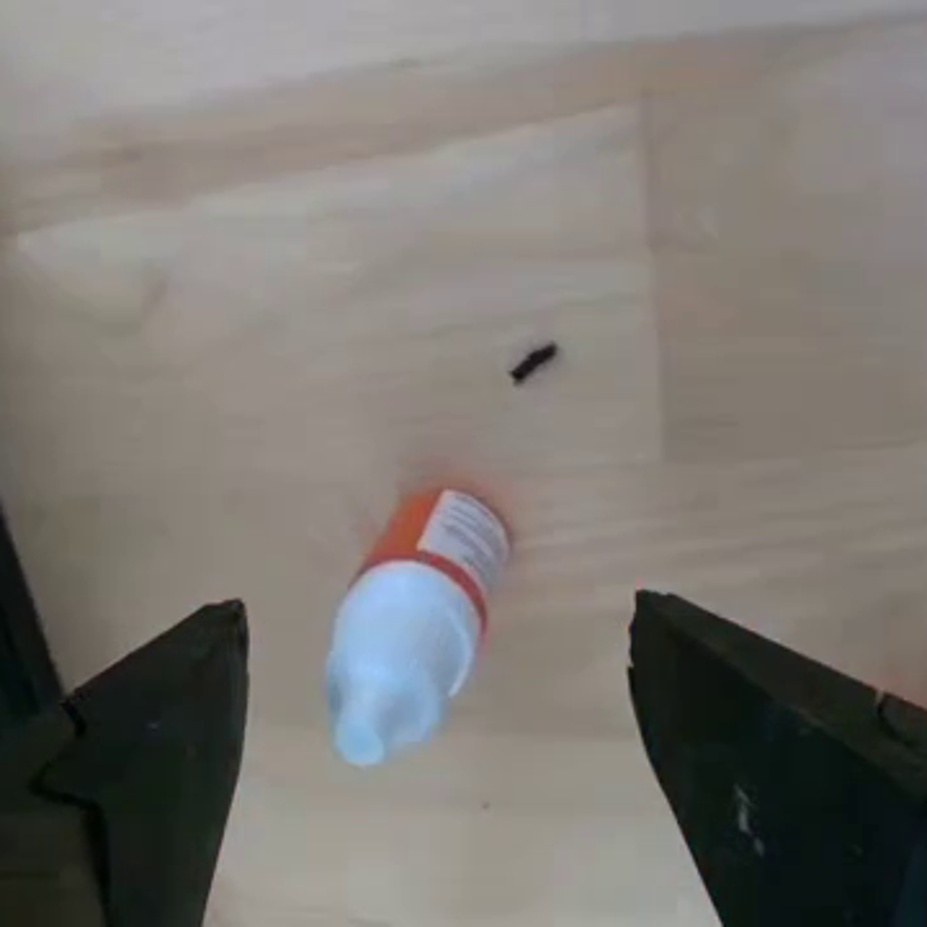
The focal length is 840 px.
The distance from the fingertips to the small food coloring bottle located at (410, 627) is 0.003 meters.
